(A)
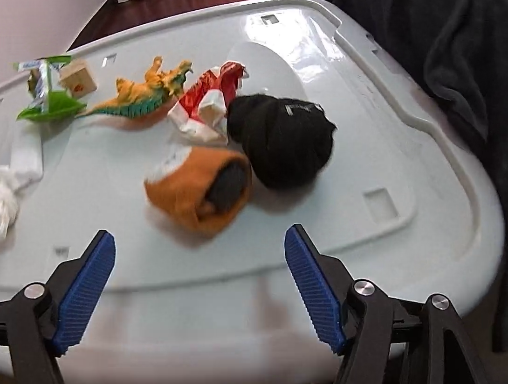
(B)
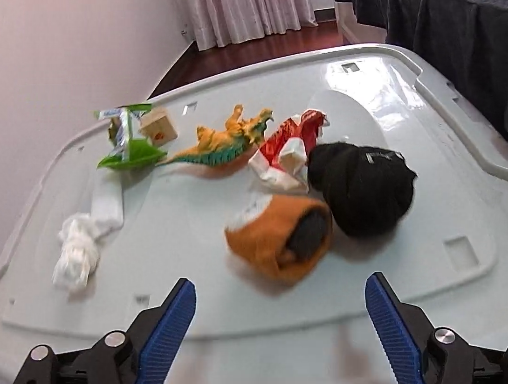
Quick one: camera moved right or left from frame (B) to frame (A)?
Right
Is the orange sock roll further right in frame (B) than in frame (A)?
Yes
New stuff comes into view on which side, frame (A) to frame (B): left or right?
Left
